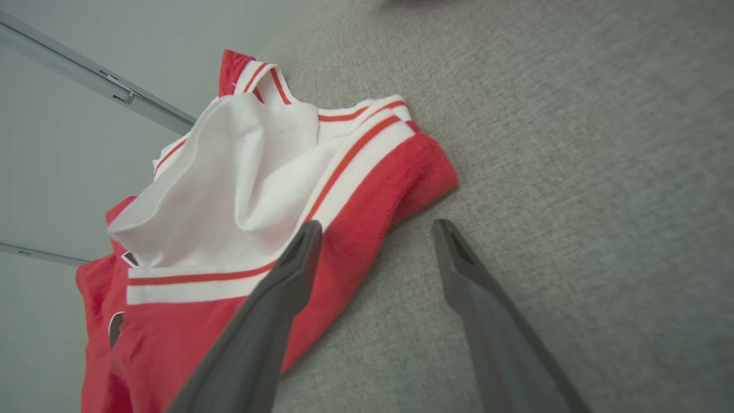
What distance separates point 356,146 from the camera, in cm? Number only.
10.2
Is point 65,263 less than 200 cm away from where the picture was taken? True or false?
True.
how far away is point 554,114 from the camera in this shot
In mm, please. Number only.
91
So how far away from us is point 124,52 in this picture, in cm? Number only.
57.7
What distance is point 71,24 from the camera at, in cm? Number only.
51.5
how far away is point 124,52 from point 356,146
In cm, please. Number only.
75.2
